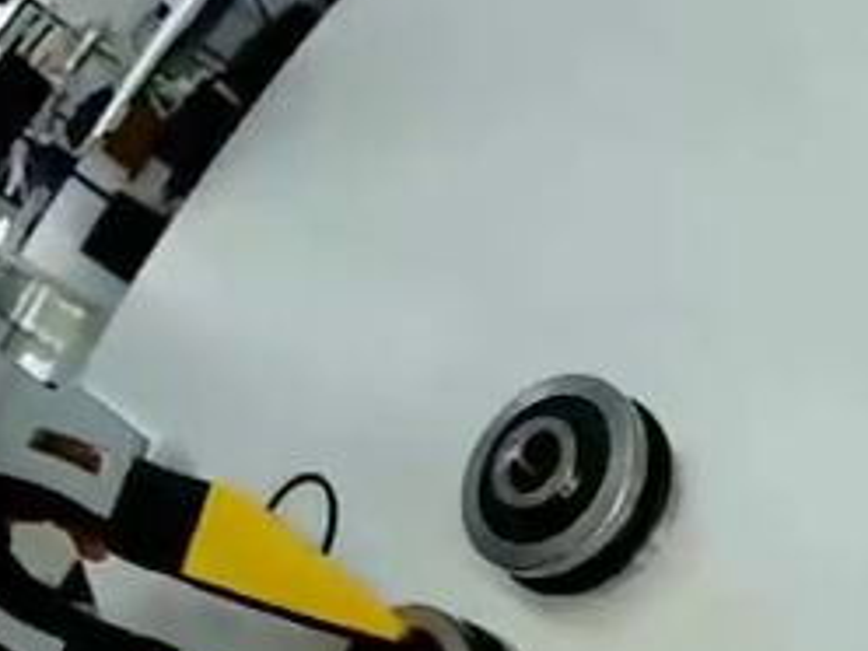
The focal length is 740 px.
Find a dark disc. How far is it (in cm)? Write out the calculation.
Position in the image: (565, 477)
Edges: (507, 572), (626, 395)
Size in pixels = √((626 − 507)² + (572 − 395)²) = 213 px
Actual size ≈ 4.1 cm
Distance from the camera = focal length × actual size / size in pixels = 740 × 4.1 / 213 = 14.2 cm
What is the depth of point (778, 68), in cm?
18.2
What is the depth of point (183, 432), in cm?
32.7
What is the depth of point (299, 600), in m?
0.143
